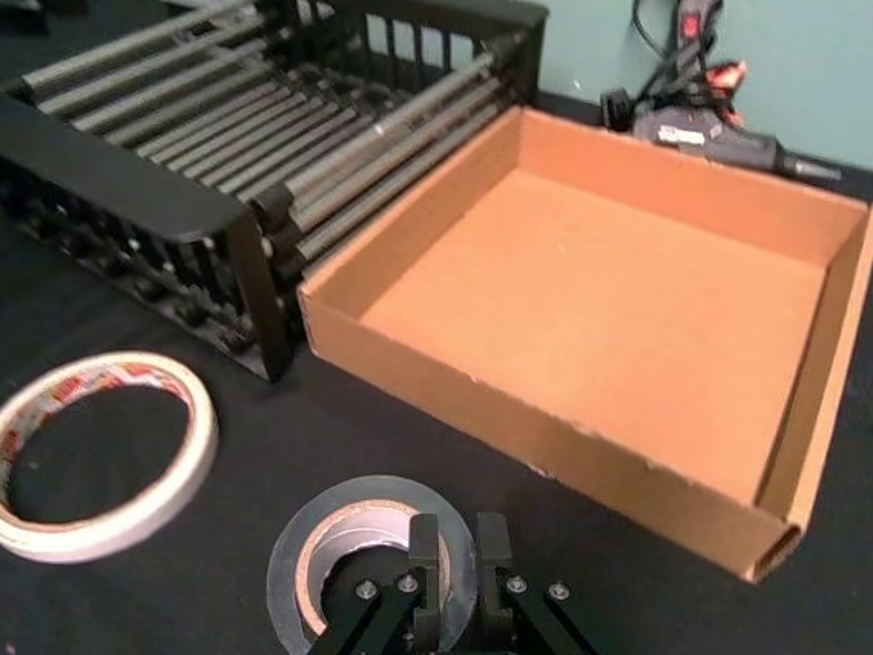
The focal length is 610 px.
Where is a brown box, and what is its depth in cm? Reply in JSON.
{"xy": [628, 312], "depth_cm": 29.9}
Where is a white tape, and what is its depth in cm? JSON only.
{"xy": [97, 537], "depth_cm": 21.0}
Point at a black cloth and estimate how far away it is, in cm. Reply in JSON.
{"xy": [158, 623], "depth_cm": 20.0}
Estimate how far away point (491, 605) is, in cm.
15.4
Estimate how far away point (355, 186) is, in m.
0.270
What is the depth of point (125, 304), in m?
0.310
